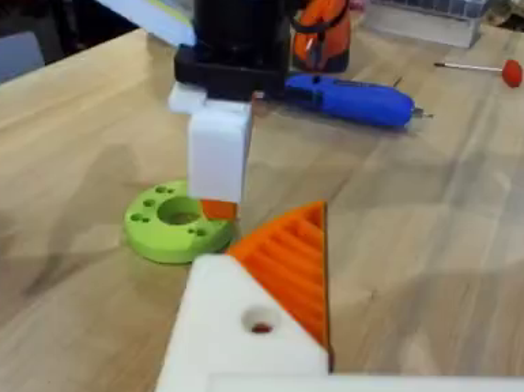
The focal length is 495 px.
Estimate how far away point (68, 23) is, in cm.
245.1
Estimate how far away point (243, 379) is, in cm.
10.6
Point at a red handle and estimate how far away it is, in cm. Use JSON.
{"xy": [513, 73], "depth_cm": 69.4}
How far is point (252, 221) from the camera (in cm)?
43.3
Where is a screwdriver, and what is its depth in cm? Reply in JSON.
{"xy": [349, 98], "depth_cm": 56.1}
